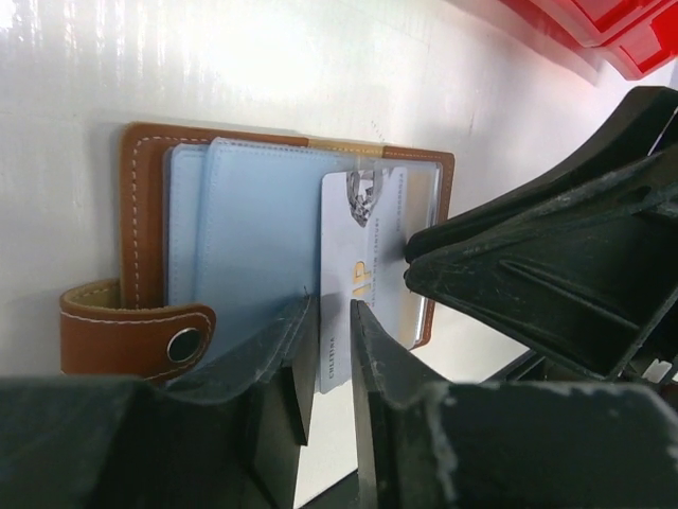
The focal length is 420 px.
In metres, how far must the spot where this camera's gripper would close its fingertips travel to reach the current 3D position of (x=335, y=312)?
0.017

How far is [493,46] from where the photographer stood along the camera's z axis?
0.699 feet

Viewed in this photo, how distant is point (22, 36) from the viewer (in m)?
0.085

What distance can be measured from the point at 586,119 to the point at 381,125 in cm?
26.5

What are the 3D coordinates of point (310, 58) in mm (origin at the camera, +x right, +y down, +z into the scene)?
(-11, -66, 137)

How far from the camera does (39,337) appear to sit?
102mm

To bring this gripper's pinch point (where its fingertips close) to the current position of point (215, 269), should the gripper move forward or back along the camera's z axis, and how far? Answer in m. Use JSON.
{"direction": "back", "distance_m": 0.026}

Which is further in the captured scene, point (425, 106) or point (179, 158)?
point (425, 106)

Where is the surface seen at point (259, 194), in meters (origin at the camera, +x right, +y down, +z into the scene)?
(-0.026, -0.020, 0.128)

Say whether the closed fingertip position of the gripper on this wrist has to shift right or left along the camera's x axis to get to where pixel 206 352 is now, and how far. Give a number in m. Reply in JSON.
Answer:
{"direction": "left", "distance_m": 0.035}

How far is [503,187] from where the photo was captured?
26.7 cm

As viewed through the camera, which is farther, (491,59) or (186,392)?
(491,59)

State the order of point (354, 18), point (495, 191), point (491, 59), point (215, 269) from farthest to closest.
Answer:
point (495, 191) > point (491, 59) > point (354, 18) > point (215, 269)

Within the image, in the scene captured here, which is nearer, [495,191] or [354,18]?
[354,18]

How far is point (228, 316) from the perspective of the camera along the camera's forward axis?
13.0 cm

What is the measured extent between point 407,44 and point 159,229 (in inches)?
4.83

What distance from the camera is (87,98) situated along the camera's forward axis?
9.6cm

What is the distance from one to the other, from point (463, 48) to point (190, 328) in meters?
0.176

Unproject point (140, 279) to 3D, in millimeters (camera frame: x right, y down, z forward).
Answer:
(-55, 6, 112)

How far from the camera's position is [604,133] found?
171 millimetres

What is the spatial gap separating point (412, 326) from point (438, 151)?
0.090 meters

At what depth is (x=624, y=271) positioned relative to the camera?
0.466 ft

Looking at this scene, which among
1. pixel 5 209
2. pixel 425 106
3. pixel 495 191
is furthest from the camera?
pixel 495 191

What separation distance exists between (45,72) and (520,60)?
9.32 inches

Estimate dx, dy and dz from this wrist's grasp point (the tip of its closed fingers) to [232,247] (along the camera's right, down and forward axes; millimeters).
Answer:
(-29, -20, -23)

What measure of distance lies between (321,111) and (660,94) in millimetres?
129

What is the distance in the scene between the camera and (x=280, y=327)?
11.0 cm
